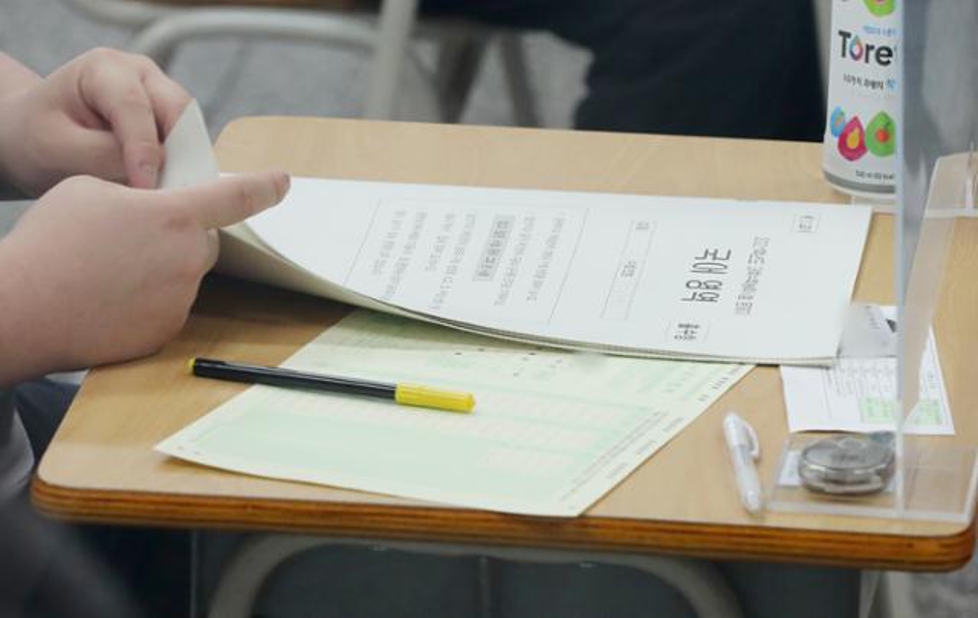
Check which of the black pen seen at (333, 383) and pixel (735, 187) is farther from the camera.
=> pixel (735, 187)
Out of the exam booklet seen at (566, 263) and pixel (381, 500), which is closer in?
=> pixel (381, 500)
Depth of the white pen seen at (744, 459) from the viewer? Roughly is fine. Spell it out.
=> one hundred fifteen centimetres
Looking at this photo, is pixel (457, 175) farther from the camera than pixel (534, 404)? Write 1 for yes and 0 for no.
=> 1
